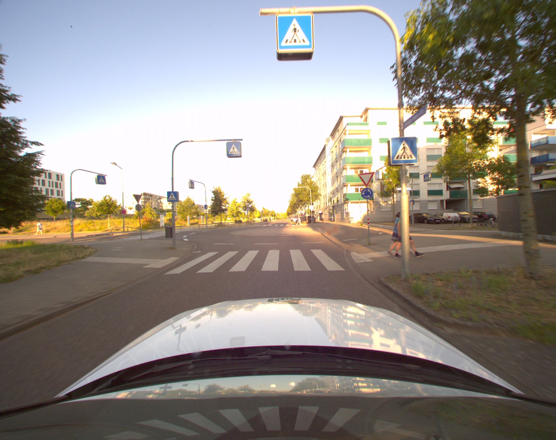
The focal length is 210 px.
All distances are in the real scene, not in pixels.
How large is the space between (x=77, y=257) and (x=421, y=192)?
4024 cm

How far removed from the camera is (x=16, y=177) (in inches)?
312

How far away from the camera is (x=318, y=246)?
11386mm

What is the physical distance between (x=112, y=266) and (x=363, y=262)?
342 inches

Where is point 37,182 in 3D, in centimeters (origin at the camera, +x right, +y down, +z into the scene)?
(-995, -144, 845)

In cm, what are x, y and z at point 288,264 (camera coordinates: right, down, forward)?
(23, 153, 707)

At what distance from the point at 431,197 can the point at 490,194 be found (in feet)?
22.1

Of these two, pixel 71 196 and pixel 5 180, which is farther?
pixel 71 196

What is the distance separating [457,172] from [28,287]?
86.8ft

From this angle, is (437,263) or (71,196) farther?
(71,196)

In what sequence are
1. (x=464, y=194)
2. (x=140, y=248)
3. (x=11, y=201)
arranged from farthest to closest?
1. (x=464, y=194)
2. (x=140, y=248)
3. (x=11, y=201)

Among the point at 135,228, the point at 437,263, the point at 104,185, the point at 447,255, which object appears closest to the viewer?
the point at 437,263

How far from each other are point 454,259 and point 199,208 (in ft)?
167

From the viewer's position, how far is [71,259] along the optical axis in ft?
26.0

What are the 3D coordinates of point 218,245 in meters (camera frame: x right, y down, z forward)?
(-4.00, 1.63, 13.18)

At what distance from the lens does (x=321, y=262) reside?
289 inches

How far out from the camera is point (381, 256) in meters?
7.71

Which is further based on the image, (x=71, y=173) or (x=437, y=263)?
(x=71, y=173)

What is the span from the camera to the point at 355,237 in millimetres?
15588

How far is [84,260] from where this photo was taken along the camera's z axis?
26.3 feet

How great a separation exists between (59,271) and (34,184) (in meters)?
4.72

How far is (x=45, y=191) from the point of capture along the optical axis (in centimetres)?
896

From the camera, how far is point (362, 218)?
109 ft
